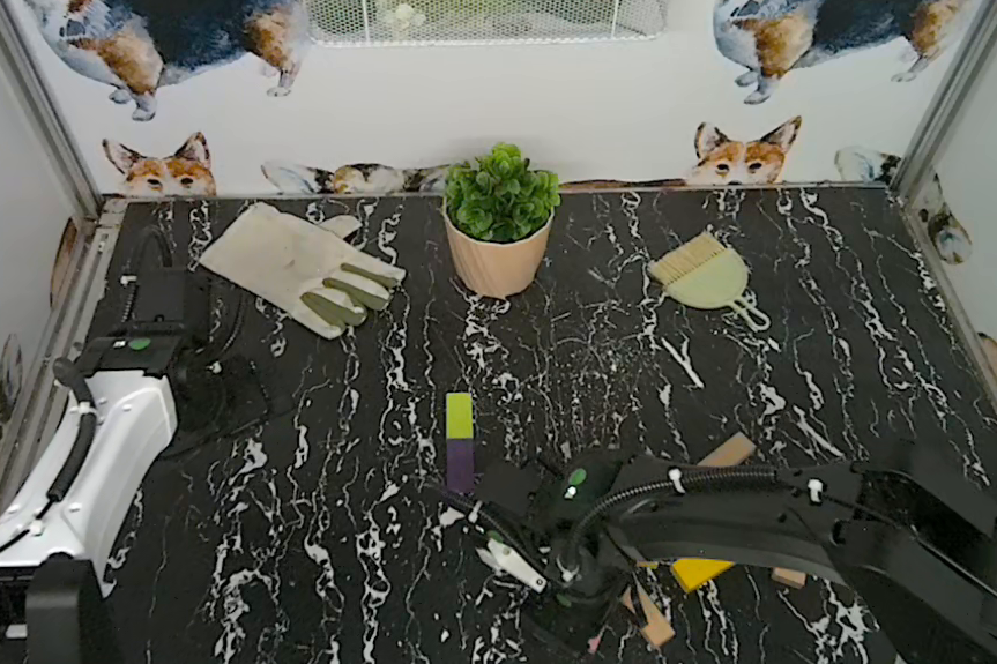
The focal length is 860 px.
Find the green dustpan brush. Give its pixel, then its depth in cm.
(709, 274), 114.5 cm
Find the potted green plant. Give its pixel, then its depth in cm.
(499, 209), 103.6 cm
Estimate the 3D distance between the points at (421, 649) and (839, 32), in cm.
88.2
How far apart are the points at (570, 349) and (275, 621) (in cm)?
45.9
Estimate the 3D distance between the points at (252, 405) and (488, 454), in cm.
29.9
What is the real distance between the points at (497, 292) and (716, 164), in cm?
40.2
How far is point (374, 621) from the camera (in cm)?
86.2
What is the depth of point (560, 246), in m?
1.181
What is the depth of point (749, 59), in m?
1.125
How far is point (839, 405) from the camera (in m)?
1.022
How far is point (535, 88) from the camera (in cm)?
114.5
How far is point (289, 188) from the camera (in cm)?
126.9
